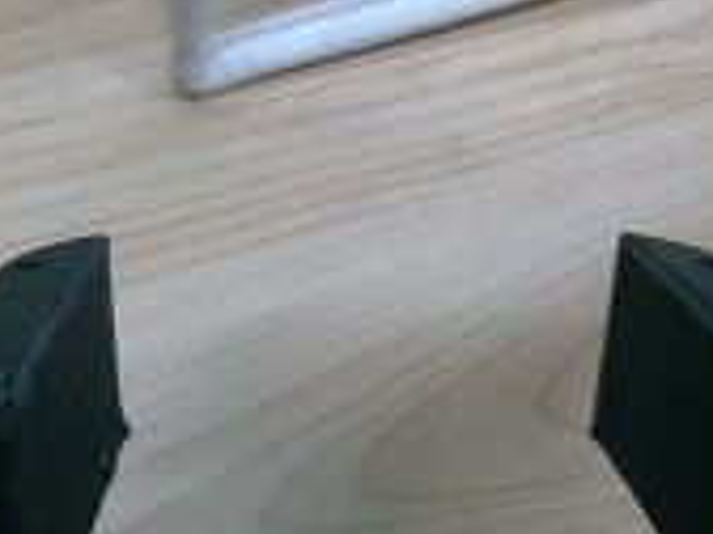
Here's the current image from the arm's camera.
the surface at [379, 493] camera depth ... 5 inches
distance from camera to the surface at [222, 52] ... 7 inches
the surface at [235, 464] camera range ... 5 inches
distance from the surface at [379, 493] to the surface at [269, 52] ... 4 inches
